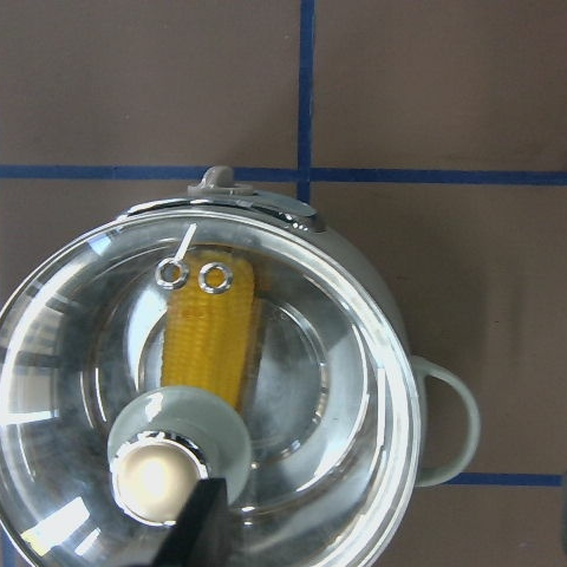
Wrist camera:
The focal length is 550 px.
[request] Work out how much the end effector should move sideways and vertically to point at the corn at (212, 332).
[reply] 9.4 cm left, 1.4 cm up
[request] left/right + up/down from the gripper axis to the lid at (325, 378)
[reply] 3.0 cm left, 2.9 cm down
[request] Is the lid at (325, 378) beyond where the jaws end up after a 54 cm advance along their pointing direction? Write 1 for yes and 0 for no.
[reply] 0
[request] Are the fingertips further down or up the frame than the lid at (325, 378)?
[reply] down
